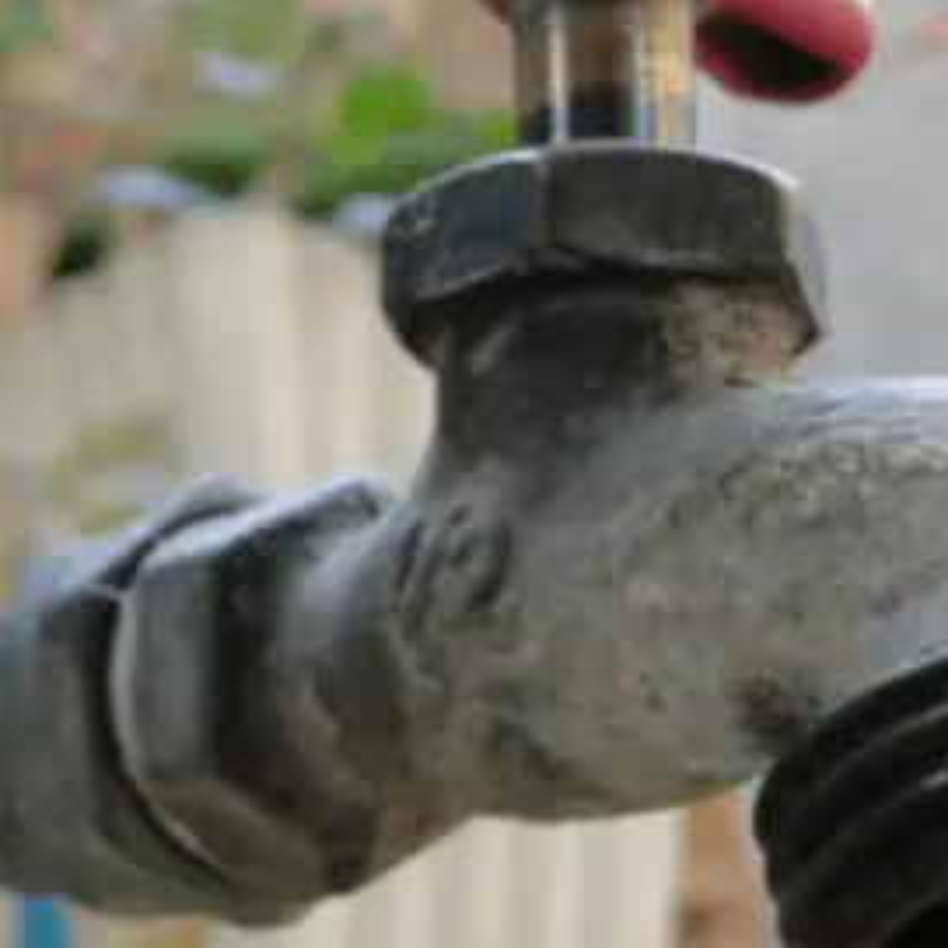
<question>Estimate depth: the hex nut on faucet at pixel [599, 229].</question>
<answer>That's 24.6 cm.</answer>
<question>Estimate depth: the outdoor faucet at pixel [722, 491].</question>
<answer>That's 23.5 cm.</answer>
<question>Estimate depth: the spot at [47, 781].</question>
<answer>That's 27.9 cm.</answer>
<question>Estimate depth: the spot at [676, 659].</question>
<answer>That's 23.5 cm.</answer>
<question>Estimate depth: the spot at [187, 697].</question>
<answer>That's 26.4 cm.</answer>
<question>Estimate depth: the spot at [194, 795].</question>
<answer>That's 26.6 cm.</answer>
